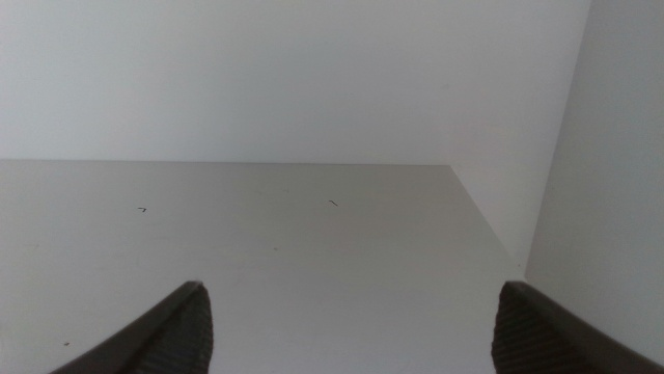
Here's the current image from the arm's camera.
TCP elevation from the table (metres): 0.177
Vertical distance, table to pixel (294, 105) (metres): 0.090
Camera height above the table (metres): 0.256
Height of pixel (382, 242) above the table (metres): 0.000
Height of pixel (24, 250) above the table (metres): 0.000
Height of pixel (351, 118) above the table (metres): 0.074
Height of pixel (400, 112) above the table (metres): 0.082
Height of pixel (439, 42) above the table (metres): 0.174
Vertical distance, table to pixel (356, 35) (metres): 0.181
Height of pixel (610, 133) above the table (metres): 0.091
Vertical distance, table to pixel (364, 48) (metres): 0.166
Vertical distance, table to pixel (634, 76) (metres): 0.159
